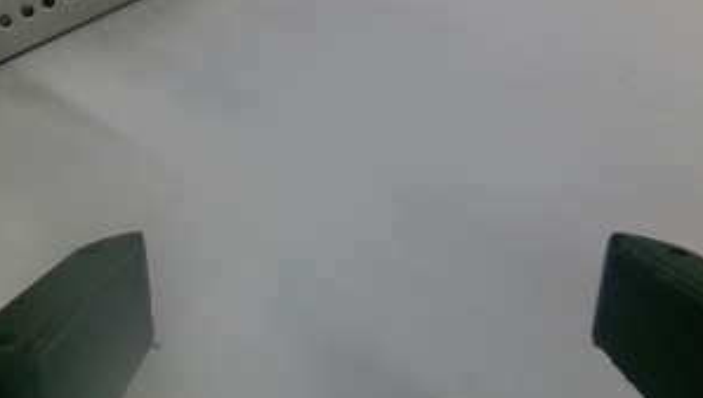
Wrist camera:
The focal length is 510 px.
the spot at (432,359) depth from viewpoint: 0.157 m
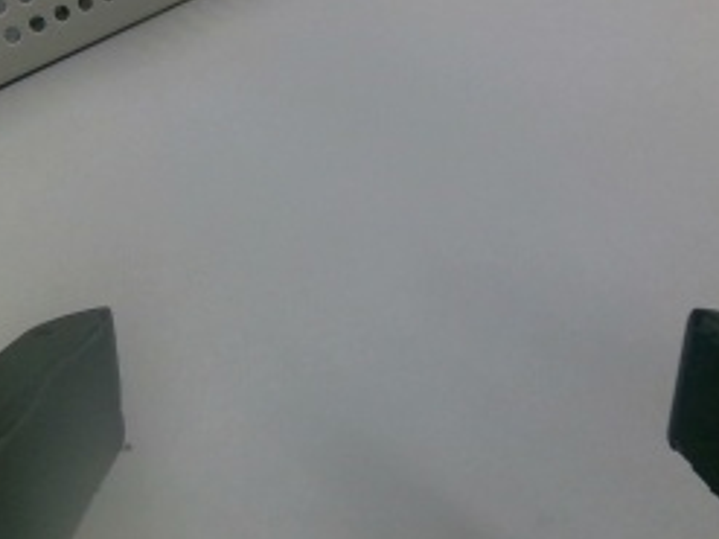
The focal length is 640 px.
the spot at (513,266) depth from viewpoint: 0.210 m
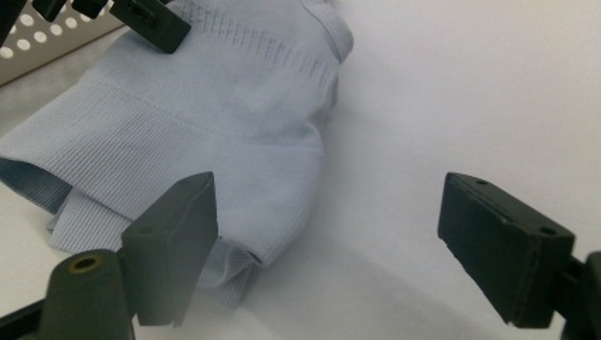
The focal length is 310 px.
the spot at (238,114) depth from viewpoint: 0.169 m
